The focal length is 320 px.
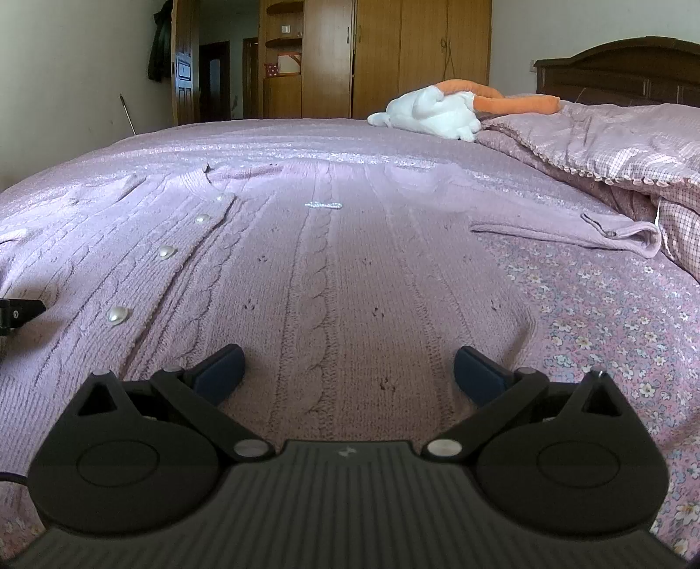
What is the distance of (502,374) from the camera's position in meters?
0.093

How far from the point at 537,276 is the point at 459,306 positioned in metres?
0.087

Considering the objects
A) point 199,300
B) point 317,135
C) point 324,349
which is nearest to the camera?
point 324,349

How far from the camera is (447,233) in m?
0.269

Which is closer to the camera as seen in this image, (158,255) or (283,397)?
(283,397)

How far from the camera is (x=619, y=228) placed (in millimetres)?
329

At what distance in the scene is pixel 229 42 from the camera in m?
2.878

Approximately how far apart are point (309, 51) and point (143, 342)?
2925mm

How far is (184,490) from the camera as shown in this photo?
0.134 ft

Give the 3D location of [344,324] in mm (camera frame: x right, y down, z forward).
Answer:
(-2, 26, 166)

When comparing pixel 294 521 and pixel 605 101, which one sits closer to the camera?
pixel 294 521

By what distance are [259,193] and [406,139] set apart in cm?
58.4

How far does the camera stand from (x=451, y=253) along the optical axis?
239mm

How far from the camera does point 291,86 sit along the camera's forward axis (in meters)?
2.572

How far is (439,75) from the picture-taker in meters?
2.449

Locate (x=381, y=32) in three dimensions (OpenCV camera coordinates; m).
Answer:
(0.280, -2.048, 2.258)

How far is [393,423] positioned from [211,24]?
4.225 metres

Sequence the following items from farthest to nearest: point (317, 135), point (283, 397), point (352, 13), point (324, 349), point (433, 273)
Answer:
point (352, 13) > point (317, 135) > point (433, 273) > point (324, 349) > point (283, 397)

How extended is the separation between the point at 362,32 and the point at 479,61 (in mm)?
1096

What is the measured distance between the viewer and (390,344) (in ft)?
0.506

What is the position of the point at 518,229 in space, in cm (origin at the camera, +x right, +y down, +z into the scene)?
(16.7, -4.2, 29.1)

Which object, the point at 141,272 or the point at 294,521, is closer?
the point at 294,521

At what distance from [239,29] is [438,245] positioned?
3.962m
